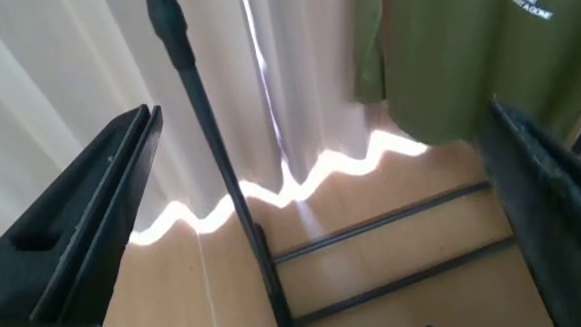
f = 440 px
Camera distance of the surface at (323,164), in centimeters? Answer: 116.5 cm
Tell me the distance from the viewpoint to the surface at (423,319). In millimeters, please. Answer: 996 mm
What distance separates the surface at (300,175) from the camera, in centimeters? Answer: 113.3 cm
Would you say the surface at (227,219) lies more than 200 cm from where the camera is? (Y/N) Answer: N
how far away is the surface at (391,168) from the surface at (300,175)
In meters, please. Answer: 0.262 m
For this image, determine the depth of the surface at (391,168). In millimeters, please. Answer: 1204 mm
